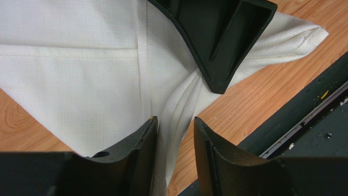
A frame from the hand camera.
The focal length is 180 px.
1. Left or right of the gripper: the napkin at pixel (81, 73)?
left
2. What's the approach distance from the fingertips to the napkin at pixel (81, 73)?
Something like 4.3 centimeters.
